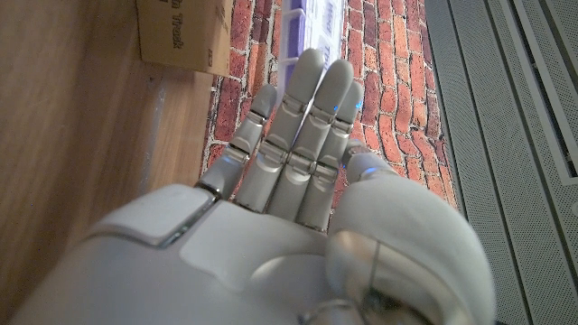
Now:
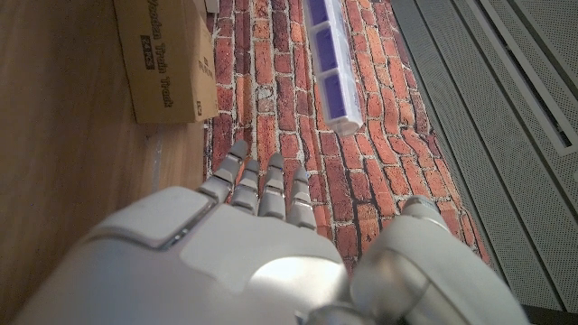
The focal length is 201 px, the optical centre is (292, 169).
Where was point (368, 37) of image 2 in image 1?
[394, 27]
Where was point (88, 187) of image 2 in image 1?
[81, 111]
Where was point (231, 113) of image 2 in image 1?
[241, 80]
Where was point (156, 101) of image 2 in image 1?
[165, 39]
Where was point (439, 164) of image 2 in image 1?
[443, 171]
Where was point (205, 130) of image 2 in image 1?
[212, 93]
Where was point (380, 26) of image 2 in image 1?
[409, 18]
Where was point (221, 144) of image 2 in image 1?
[227, 111]
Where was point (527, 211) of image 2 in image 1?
[518, 234]
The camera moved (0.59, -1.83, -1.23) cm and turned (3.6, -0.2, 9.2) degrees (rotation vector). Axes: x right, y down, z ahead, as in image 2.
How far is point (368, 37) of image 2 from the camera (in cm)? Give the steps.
Same point in image 1: (394, 27)
Lens distortion: small, but non-square pixels can throw off triangulation
Depth ~ 86.0 cm
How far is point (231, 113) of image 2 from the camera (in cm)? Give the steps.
Same point in image 1: (241, 80)
Lens distortion: small, but non-square pixels can throw off triangulation
Depth ~ 63.9 cm
